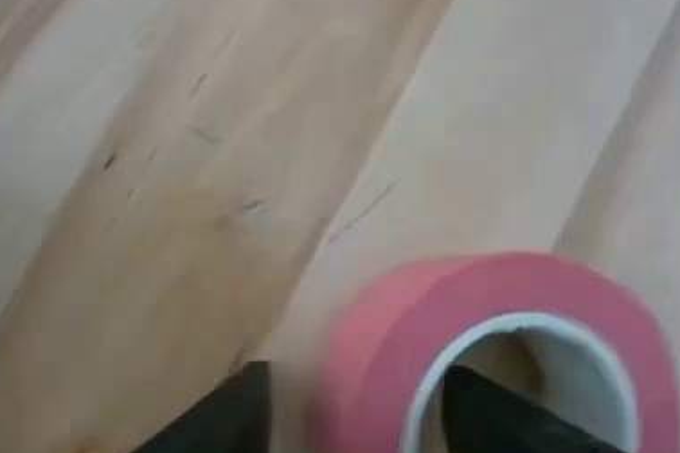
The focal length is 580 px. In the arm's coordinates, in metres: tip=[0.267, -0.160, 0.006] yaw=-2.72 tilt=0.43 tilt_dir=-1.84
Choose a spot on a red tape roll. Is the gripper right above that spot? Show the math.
Red tape roll: pixel (376, 385)
Spot straight below the gripper: (360, 391)
Error right in the image ~ -0.002 m
Error up in the image ~ 0.004 m
Image right, in the arm's axes = (cos(yaw), sin(yaw)) = (cos(-2.72), sin(-2.72)) = (-0.912, -0.409)
Image up, in the arm's axes = (-sin(yaw), cos(yaw)) = (0.409, -0.912)
Move = error right * image right + error up * image up = -0.002 * (-0.912, -0.409) + 0.004 * (0.409, -0.912) = (0.003, -0.003) m
Target = tip + move = (0.267, -0.160) + (0.003, -0.003) = (0.270, -0.163) m
Distance to move = sqrt(0.003**2 + (-0.003)**2) = 0.004 m
Lined up (within 0.02 m)? 0.004 < 0.02, so yes
